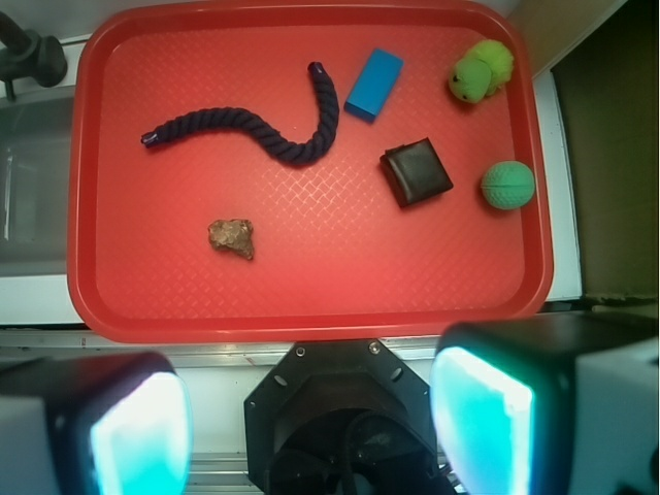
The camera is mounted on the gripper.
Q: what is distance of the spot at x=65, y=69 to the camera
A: Close to 11.6 inches.
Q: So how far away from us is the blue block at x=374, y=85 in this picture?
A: Approximately 11.3 inches.
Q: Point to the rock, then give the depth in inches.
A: x=233, y=237, 10.5 inches
